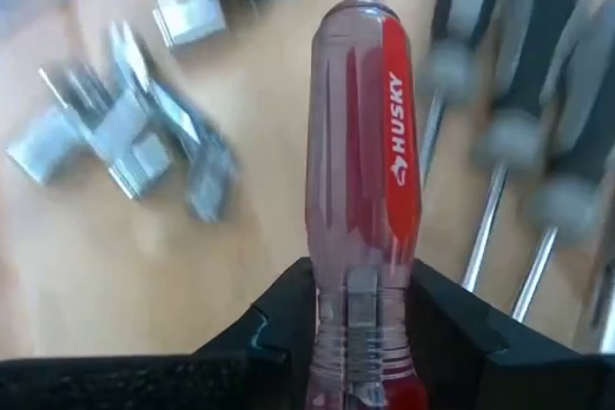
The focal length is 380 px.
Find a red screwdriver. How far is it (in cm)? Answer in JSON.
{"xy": [366, 389], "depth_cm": 7.6}
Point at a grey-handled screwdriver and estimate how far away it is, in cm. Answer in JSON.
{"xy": [613, 75], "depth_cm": 11.9}
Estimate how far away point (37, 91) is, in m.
0.16
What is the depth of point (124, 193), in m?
0.14
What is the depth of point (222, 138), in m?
0.14
